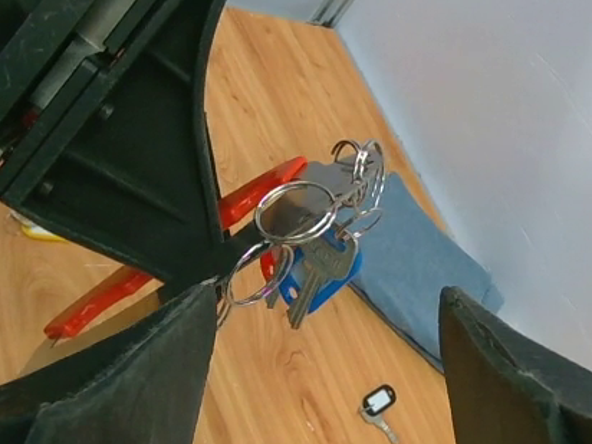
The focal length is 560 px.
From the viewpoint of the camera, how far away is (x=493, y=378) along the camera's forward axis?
0.091 m

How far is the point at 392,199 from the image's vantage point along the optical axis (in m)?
0.744

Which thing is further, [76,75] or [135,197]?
[135,197]

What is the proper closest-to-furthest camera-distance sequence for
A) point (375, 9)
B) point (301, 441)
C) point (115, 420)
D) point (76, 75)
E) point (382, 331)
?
point (115, 420), point (76, 75), point (301, 441), point (382, 331), point (375, 9)

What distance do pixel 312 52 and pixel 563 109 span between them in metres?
0.391

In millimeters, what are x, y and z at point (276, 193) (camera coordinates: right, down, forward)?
(-6, -10, 190)

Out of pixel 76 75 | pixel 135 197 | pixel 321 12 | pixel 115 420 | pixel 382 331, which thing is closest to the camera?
pixel 115 420

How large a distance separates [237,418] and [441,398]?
0.829 ft

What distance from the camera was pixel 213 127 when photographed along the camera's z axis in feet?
2.196

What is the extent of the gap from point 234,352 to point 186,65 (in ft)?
1.258

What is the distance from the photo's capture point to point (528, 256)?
0.734 m

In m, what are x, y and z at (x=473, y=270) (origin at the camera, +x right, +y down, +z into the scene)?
(0.244, 0.067, 0.747)

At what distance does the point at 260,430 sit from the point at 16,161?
1.256ft

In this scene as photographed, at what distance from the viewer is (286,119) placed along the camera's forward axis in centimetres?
75.0

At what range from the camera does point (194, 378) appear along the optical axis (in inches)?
5.17

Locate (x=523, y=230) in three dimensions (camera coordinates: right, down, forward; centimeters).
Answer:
(31.1, 1.2, 73.8)

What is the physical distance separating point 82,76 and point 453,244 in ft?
2.168

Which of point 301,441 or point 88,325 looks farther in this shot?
point 301,441

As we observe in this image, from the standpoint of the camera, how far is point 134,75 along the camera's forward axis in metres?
0.173

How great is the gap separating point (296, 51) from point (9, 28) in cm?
72.6

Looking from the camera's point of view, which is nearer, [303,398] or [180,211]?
[180,211]

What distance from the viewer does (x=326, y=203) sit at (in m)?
0.169

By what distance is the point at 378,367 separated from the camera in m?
0.594
